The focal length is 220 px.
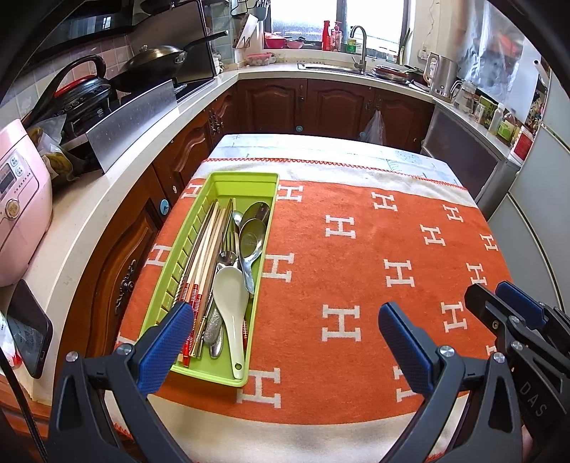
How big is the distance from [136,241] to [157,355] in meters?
0.387

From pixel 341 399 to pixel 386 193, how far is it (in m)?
0.354

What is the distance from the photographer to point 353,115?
1001 mm

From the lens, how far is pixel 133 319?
8.86 inches

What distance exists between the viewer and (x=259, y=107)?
999mm

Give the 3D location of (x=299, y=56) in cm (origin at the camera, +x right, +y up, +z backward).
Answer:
(10.6, 129.5, -111.5)

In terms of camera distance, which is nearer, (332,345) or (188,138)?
(332,345)

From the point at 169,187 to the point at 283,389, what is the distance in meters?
0.489

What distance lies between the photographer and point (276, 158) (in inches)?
17.53

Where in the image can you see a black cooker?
[82,89]

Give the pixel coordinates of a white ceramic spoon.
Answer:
(230,296)

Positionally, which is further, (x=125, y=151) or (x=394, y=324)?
(x=125, y=151)

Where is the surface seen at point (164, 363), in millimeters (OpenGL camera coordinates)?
(-51, -51, -73)

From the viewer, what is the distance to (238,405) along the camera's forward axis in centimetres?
17.6

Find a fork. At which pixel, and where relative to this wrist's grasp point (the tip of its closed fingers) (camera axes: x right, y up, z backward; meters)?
(227, 258), offset (-0.072, 0.015, -0.141)

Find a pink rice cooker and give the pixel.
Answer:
(18,207)

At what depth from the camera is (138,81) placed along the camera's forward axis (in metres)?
0.490

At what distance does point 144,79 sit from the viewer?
1.625 ft

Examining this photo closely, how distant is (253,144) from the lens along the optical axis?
501 mm

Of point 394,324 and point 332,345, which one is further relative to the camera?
point 332,345

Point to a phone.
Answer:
[29, 328]

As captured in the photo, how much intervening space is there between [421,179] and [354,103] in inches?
31.00

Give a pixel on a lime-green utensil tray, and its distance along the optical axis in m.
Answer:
(246, 178), 0.347 m
